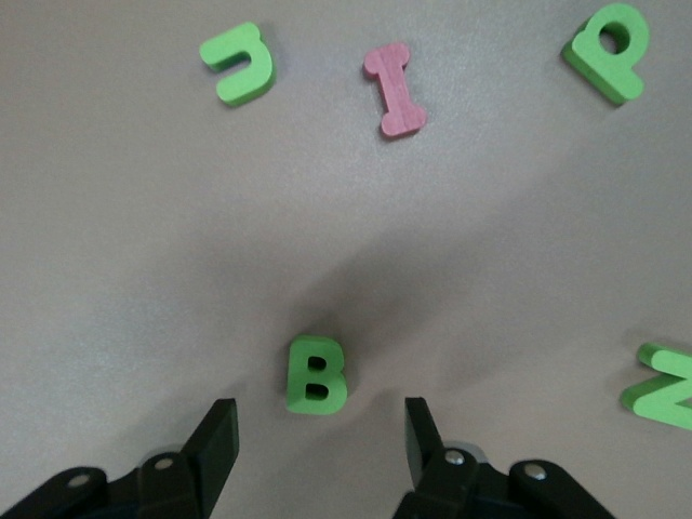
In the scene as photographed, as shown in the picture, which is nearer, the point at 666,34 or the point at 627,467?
the point at 666,34

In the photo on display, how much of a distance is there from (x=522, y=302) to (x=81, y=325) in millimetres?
185

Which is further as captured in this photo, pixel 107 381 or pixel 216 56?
pixel 107 381

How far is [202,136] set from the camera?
165mm

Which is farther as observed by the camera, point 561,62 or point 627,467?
point 627,467

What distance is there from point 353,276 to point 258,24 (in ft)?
0.342

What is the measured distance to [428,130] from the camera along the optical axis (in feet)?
0.535

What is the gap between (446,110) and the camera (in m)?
0.162

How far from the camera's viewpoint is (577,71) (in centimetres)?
15.9

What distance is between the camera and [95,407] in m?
0.180

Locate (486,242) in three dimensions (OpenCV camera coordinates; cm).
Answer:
(5.5, -0.7, 16.8)

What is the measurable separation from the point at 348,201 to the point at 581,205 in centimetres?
9.3

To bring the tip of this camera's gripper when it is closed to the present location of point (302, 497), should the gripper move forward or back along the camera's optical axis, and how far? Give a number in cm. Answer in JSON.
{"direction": "forward", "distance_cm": 2.0}

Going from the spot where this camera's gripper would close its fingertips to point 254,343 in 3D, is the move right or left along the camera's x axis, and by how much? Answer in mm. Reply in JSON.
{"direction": "left", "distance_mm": 28}

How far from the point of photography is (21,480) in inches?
7.27

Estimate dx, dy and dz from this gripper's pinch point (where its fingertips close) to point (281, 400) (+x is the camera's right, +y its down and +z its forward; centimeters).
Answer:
(-1.8, 0.0, 1.5)

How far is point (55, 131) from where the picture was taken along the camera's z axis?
16.5cm

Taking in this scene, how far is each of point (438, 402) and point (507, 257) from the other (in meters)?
0.067

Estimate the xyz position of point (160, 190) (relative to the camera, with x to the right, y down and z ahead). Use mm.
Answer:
(-75, -28, 167)

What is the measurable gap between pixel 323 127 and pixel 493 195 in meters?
0.072

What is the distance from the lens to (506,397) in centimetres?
17.7

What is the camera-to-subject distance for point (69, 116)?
16.4 centimetres

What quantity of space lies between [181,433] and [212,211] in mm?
97

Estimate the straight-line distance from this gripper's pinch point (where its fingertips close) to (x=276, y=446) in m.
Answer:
0.034

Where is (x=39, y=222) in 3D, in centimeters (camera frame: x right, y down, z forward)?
(-12.7, -1.6, 17.0)
